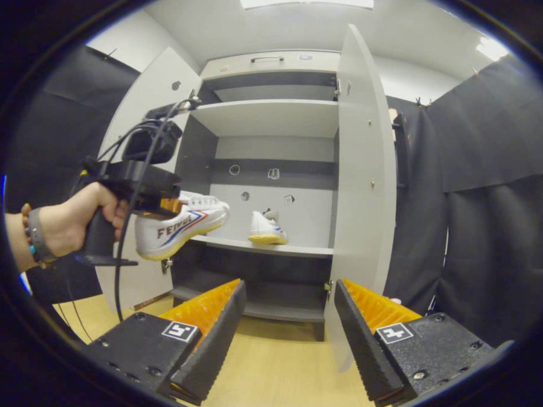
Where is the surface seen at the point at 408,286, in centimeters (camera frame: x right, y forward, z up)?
(81.5, 84.5, -57.3)

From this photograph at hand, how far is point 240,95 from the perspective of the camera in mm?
673

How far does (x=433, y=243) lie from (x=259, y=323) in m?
1.065

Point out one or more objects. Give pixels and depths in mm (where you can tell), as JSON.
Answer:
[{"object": "wooden floor", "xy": [276, 372]}, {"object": "white shoe", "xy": [183, 222]}, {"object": "shoe cabinet", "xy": [270, 185], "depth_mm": 756}]

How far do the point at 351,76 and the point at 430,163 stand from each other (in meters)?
0.971

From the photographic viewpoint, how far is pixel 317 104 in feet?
1.570

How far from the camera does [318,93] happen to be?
2.051 ft

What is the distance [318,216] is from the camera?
2.328 feet

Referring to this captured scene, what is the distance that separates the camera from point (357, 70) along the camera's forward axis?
0.253m

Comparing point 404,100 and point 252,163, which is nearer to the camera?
point 252,163

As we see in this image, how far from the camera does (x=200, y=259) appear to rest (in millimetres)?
694

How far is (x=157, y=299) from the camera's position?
55.2 cm

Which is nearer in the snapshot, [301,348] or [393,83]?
[301,348]

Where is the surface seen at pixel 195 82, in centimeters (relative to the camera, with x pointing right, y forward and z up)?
(-27.6, 50.5, 47.3)

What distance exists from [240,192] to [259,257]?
302 millimetres

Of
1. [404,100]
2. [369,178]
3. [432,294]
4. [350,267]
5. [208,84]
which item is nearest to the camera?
[369,178]

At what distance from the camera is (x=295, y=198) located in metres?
0.732

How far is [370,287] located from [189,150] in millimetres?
653
